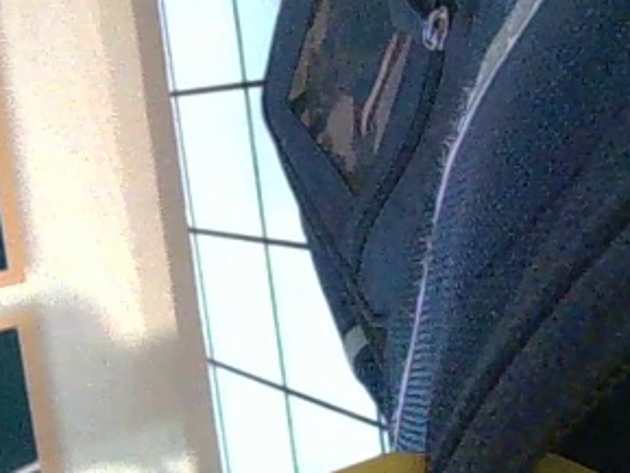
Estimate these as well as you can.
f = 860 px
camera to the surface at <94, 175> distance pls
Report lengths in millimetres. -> It's about 682 millimetres away.
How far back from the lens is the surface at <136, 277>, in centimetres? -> Looks like 70.8 centimetres.
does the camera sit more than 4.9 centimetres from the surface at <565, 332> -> yep
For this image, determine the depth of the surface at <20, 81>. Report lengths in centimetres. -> Looks like 64.6 centimetres.
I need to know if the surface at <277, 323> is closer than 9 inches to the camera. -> nope
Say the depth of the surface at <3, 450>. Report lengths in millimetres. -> I'd estimate 667 millimetres.
